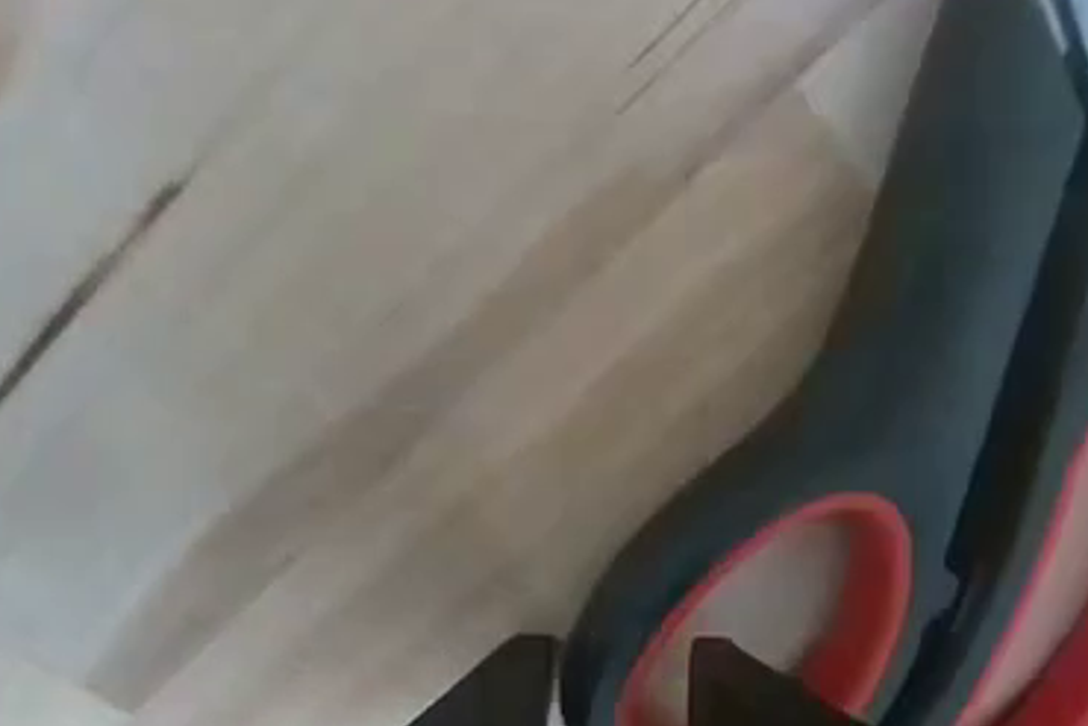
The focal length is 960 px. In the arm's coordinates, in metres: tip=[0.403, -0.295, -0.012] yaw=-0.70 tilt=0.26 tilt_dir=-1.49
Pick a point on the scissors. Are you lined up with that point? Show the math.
Scissors: at (1027, 330)
Spot straight below the gripper: (616, 671)
Gap right in the image ≈ 0.036 m
Gap up in the image ≈ 0.041 m
Image right, in the arm's axes = (cos(yaw), sin(yaw)) = (cos(-0.70), sin(-0.70)) = (0.765, -0.644)
Image up, in the arm's axes = (-sin(yaw), cos(yaw)) = (0.644, 0.765)
Move = gap right * image right + gap up * image up = 0.036 * (0.765, -0.644) + 0.041 * (0.644, 0.765) = (0.054, 0.008) m
Goal = tip + move = (0.403, -0.295) + (0.054, 0.008) = (0.457, -0.287) m
Distance to move = sqrt(0.054^2 + 0.008^2) = 0.055 m
Lined up (within 0.02 m)? 0.055 >= 0.02, so no
